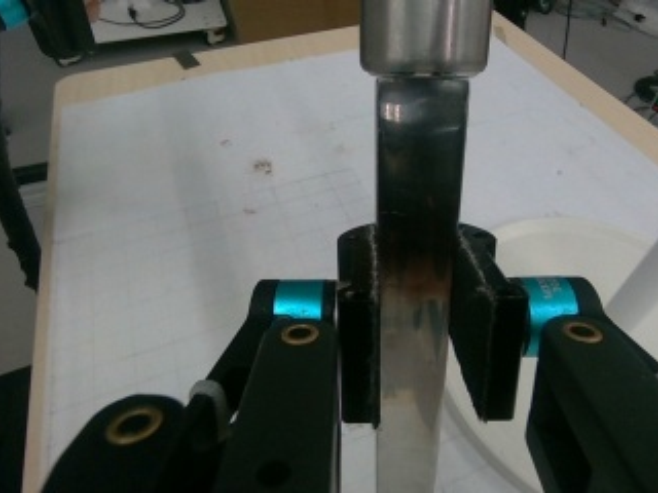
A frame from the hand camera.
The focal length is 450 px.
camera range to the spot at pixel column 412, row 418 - 98 mm
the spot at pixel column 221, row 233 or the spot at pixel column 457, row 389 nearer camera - the spot at pixel column 457, row 389
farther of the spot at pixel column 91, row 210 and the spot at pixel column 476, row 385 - the spot at pixel column 91, row 210
